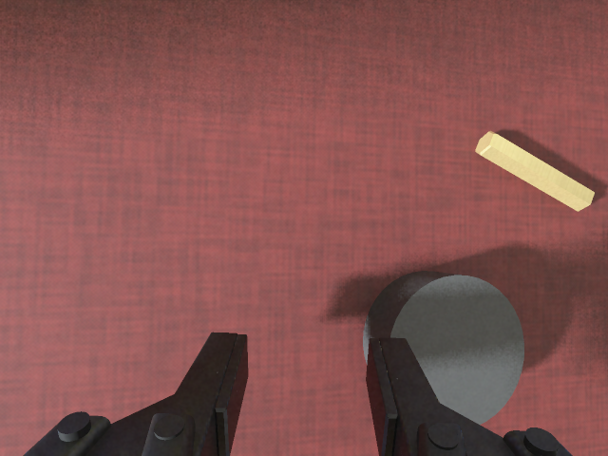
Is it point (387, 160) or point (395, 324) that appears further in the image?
point (387, 160)

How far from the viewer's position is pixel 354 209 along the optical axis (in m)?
0.126

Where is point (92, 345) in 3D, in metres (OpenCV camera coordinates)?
(-0.056, 0.031, 0.107)

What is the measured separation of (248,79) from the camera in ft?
0.391

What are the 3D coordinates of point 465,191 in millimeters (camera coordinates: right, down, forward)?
(54, -12, 135)

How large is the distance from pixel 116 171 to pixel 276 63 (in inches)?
2.20

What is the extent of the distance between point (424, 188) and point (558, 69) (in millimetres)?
70

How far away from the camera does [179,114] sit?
0.375 ft

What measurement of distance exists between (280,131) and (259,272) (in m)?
0.042

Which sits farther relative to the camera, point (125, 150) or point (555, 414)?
point (555, 414)

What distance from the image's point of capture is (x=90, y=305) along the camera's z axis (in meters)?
0.107

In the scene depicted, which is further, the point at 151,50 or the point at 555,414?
the point at 555,414

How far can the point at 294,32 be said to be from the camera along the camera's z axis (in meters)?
0.123

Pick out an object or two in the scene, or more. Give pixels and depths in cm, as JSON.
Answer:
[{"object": "cap", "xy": [454, 337], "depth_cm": 11.2}]

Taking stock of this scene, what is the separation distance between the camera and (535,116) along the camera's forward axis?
142mm

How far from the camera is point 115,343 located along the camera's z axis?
10.8 centimetres

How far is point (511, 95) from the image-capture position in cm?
14.0

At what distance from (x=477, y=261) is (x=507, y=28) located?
8.2cm
